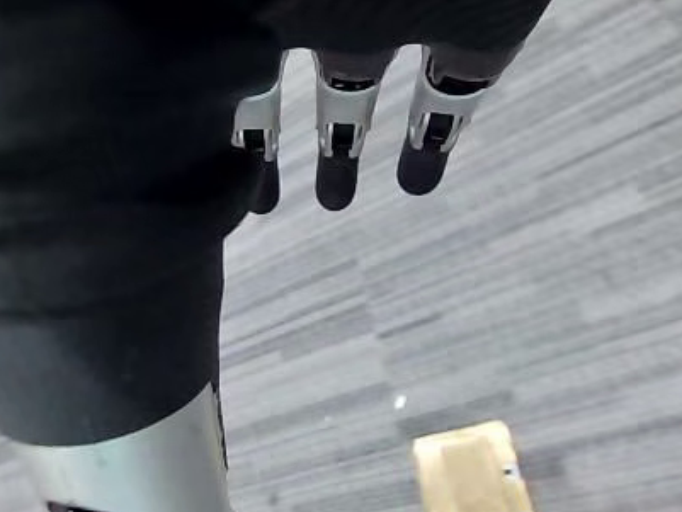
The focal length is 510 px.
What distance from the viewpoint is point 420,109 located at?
5.66 inches

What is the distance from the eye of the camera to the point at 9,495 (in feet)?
2.907

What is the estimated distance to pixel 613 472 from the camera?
0.508 metres

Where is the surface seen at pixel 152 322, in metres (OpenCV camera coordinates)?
(-0.023, 0.008, 0.061)

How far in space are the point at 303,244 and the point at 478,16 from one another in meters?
0.741

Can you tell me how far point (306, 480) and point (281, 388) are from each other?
0.443ft

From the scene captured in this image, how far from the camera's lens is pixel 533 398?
0.568 meters

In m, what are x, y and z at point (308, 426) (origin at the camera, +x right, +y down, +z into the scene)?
(-0.043, 0.228, 0.666)

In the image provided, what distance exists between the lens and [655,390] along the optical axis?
529 millimetres

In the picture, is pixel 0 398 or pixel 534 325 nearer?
pixel 0 398

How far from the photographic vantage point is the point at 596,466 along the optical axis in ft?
1.687

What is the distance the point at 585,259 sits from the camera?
0.625 m

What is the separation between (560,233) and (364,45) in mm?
628

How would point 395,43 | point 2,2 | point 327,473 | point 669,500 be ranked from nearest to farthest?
point 2,2
point 395,43
point 669,500
point 327,473

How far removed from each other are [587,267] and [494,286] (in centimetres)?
10.3

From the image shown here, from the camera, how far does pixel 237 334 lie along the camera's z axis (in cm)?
79.8

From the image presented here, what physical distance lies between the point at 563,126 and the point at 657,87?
0.113 metres

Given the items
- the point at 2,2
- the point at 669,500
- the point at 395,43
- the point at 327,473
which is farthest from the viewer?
the point at 327,473

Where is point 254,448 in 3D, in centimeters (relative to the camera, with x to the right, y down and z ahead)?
(-12.1, 26.9, 68.8)

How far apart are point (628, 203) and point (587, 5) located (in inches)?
13.50

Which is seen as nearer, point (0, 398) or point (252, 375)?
point (0, 398)

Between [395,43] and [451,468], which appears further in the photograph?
[451,468]

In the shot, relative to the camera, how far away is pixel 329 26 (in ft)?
0.243
